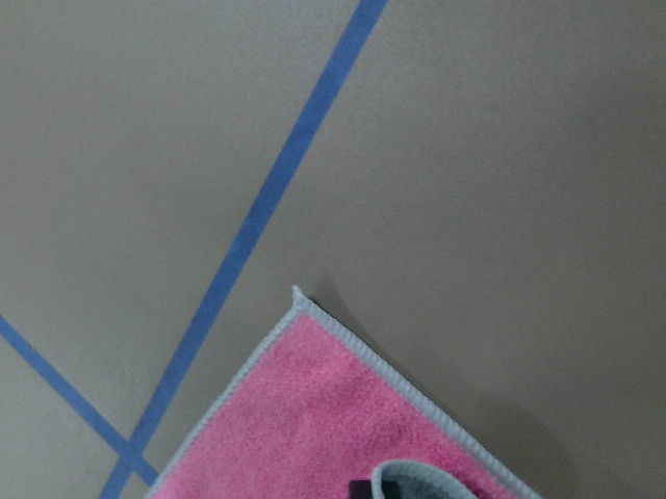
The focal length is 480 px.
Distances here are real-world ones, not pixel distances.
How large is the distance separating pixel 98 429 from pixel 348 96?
21.1 cm

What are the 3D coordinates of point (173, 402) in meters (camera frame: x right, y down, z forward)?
(-0.077, 0.075, 0.231)

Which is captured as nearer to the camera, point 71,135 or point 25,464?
point 71,135

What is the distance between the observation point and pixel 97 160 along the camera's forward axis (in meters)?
0.239

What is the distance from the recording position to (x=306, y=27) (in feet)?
0.630

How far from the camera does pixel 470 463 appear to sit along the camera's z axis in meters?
0.178

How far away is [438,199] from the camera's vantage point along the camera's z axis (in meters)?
0.178

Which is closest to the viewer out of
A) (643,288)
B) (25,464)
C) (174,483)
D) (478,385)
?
(643,288)

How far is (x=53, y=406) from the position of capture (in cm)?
26.4

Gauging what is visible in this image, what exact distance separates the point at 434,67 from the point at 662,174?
0.083 m

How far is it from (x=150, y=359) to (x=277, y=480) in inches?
3.32

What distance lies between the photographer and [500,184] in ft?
0.556

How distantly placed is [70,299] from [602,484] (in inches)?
9.97

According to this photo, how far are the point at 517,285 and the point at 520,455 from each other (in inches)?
2.44

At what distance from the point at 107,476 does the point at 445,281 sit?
0.677 feet

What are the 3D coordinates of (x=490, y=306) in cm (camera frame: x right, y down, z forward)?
(5.7, 2.1, 17.3)

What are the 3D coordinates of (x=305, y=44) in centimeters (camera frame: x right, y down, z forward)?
(-1.1, -8.2, 19.3)

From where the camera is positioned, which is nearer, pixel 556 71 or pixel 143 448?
pixel 556 71

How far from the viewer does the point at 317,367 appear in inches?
7.87

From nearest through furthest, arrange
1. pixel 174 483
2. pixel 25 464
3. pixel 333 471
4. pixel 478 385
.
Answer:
pixel 478 385 < pixel 333 471 < pixel 174 483 < pixel 25 464

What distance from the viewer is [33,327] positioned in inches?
10.44

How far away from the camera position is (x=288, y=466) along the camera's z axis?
0.681ft

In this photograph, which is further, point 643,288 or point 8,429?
point 8,429
